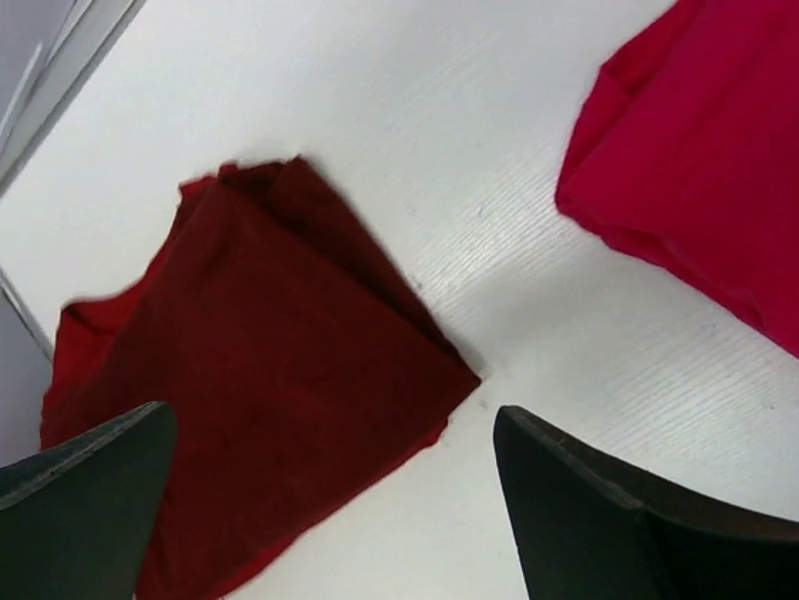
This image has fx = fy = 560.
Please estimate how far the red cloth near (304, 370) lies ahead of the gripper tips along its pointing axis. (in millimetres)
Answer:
About 126 mm.
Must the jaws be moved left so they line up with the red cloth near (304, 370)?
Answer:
Yes.
